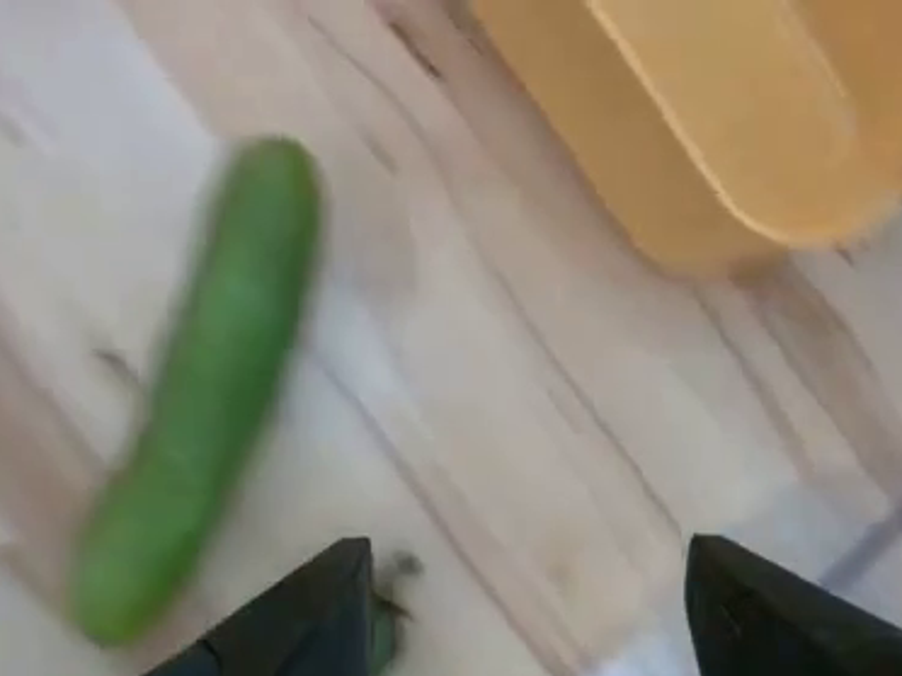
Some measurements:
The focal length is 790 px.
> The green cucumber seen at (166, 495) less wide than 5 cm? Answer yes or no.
Yes.
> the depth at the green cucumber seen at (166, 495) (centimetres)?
That's 22.1 cm.
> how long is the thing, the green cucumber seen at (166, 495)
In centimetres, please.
Approximately 16.1 cm.
